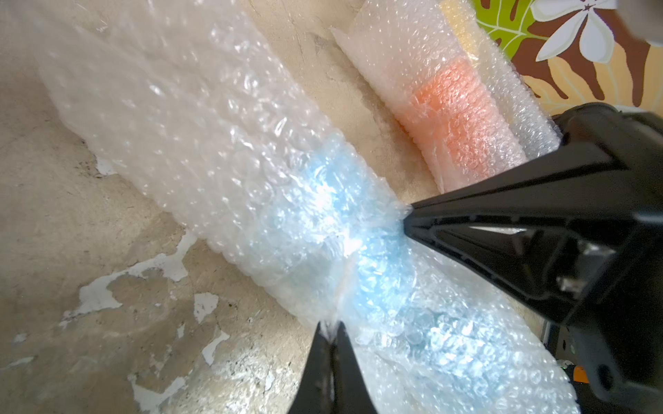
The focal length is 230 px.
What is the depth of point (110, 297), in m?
0.119
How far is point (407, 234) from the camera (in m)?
0.131
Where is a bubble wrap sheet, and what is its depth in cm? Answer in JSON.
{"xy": [401, 45], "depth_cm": 23.9}
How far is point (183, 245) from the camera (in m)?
0.141
